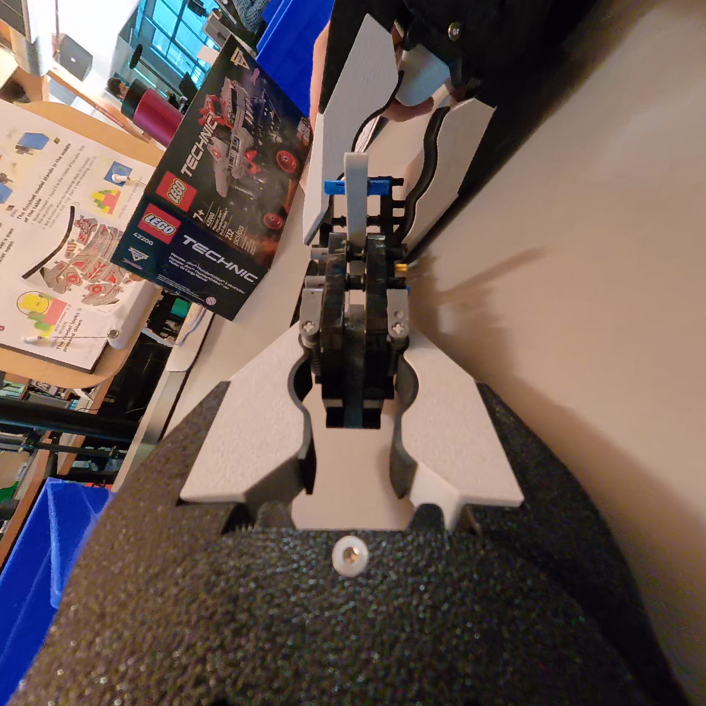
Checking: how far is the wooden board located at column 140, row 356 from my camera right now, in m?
1.597 m

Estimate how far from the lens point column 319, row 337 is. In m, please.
0.105 m

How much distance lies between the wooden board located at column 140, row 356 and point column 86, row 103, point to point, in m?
6.329 m

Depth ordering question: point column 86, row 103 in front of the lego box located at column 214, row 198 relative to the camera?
No

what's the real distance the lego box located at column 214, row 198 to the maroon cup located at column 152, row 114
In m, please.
0.288 m

